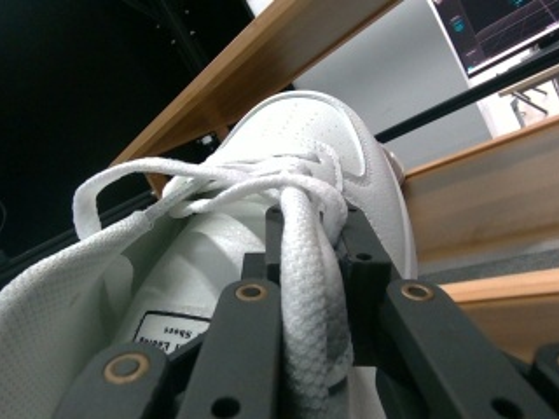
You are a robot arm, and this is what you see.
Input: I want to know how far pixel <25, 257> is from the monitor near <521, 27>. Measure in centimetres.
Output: 190.9
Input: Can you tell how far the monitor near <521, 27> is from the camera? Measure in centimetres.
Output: 144.9
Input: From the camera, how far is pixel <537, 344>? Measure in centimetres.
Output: 36.8
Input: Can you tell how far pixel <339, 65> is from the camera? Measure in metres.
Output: 1.836
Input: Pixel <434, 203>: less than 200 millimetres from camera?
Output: no
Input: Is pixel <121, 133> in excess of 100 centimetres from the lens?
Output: yes
